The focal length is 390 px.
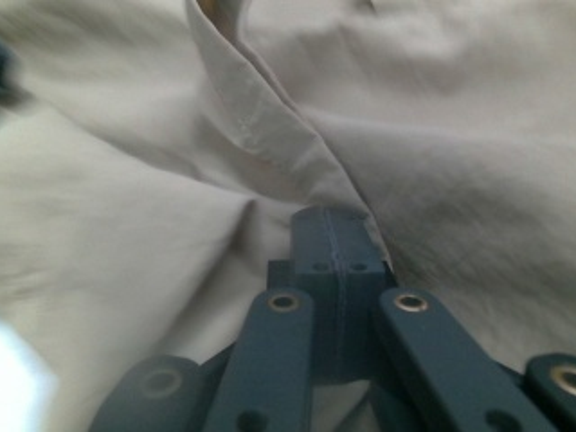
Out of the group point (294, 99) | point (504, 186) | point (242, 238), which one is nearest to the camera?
point (504, 186)

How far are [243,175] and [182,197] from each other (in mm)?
21

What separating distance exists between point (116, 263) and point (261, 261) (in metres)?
0.04

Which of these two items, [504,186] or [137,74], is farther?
[137,74]

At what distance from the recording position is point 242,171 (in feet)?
0.43

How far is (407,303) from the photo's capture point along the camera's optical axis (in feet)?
0.24

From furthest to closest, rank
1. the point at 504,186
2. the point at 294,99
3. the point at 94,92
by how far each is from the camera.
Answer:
the point at 94,92 > the point at 294,99 > the point at 504,186

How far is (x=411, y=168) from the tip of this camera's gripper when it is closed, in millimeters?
32

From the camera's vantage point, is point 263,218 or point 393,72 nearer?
point 263,218

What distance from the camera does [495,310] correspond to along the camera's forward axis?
9.4cm

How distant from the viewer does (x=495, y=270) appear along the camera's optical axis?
9.4 centimetres

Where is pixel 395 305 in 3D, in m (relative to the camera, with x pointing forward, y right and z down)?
(0.071, 0.019, 0.016)

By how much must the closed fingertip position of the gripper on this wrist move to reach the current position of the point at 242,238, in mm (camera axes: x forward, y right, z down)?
(3, -22, 0)

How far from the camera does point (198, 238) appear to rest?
11.3 cm

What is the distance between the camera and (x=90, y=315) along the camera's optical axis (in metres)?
0.10

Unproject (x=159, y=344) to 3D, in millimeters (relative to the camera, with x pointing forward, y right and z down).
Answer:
(94, -31, 31)

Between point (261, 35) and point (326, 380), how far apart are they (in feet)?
0.39

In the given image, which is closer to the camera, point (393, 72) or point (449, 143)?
point (449, 143)

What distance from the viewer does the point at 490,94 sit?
0.13m

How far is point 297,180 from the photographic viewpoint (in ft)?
0.40

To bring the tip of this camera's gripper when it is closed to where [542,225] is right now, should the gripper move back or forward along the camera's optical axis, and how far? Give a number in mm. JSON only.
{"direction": "back", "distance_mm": 22}

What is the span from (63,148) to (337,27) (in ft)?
0.37

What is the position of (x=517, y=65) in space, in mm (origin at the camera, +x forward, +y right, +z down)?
(137, 81, -53)

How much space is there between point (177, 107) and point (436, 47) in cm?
10.2

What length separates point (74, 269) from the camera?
0.351 ft

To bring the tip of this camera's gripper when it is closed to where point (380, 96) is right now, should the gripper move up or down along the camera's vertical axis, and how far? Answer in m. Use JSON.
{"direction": "up", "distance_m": 0.050}

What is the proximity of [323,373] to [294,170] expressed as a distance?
61mm
